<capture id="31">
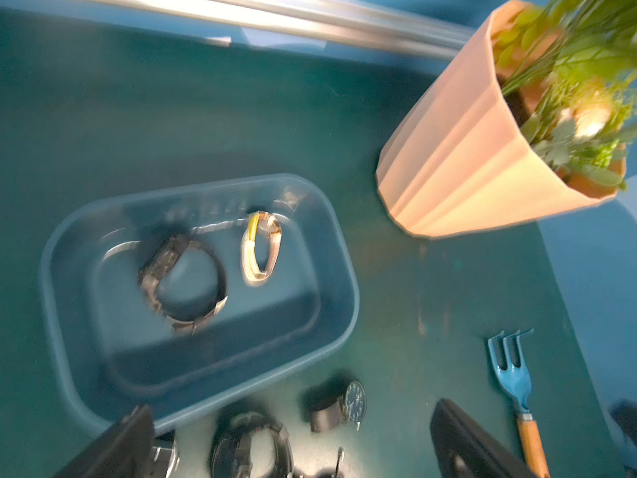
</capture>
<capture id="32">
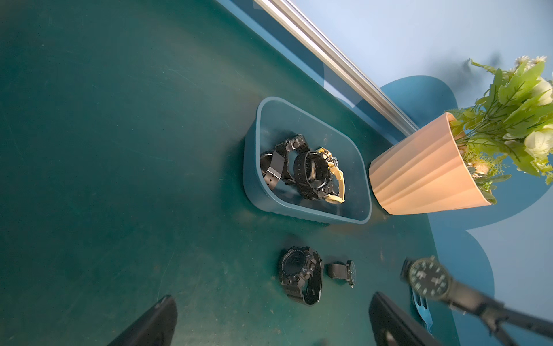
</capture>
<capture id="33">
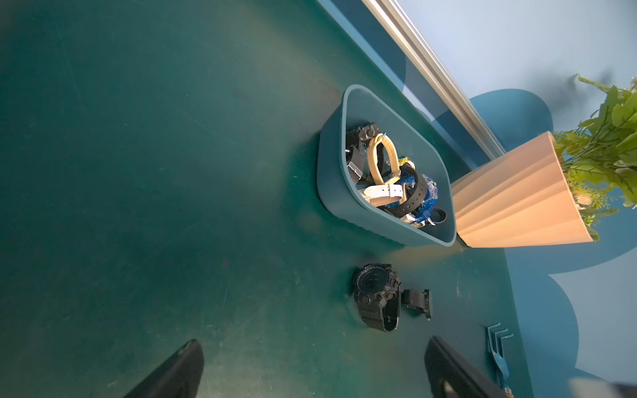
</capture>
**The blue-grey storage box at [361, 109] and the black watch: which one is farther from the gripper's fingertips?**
the blue-grey storage box

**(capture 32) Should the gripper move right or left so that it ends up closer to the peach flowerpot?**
right

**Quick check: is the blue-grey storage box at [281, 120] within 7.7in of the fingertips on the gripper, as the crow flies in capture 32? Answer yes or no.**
no

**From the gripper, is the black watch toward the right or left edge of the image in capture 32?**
right

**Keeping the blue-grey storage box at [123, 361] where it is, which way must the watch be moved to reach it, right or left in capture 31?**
left

